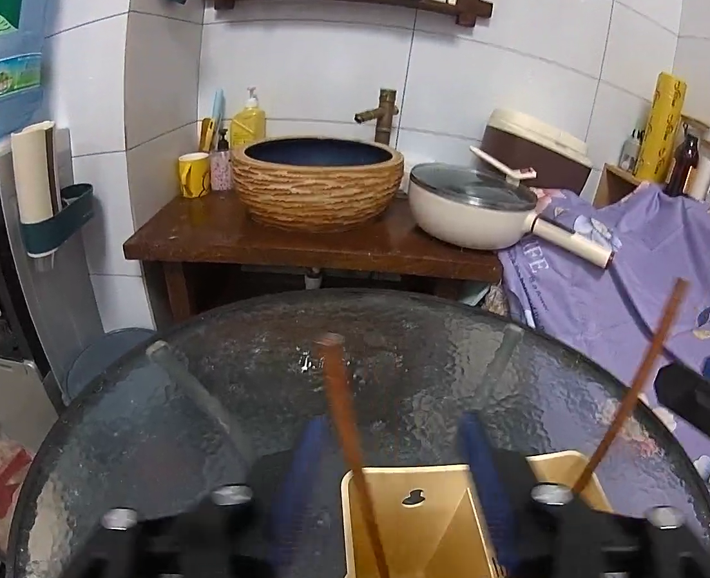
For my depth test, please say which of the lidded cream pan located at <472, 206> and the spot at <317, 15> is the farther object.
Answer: I'd go with the spot at <317, 15>.
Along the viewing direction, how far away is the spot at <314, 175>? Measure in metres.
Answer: Looks like 0.703m.
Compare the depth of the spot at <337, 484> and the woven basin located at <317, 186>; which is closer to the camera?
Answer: That would be the spot at <337, 484>.
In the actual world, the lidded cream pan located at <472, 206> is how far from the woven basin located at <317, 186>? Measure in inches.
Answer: Straight line: 11.5in.
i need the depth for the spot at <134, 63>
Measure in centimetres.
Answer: The spot at <134, 63> sits about 63.6cm away.
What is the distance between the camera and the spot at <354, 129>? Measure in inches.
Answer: It's roughly 42.0in from the lens.
